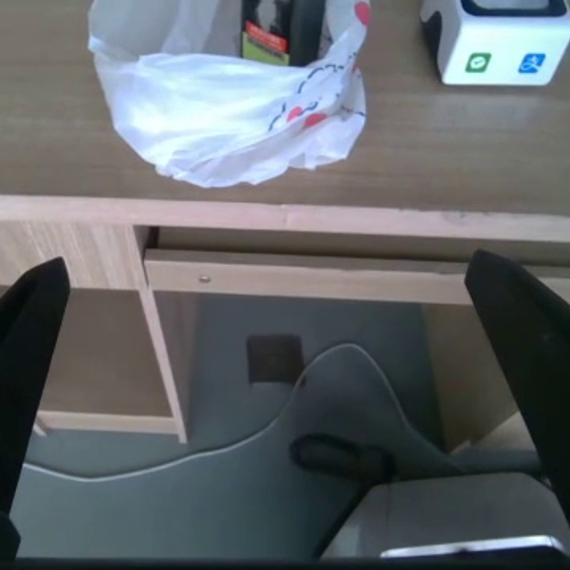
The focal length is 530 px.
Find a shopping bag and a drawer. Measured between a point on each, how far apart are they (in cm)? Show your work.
Shopping bag: at (233, 95), depth ≈ 34.2 cm
Drawer: at (406, 273), depth ≈ 47.4 cm
Offset in the image plane ≈ 19.5 cm
Depth offset = 47.4 - 34.2 = 13.2 cm
Distance = sqrt(offset in the image plane^2 + depth offset^2) = sqrt(19.5^2 + 13.2^2) = 23.5 cm
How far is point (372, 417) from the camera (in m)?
0.999
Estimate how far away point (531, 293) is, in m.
0.105
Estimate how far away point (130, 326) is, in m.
1.003
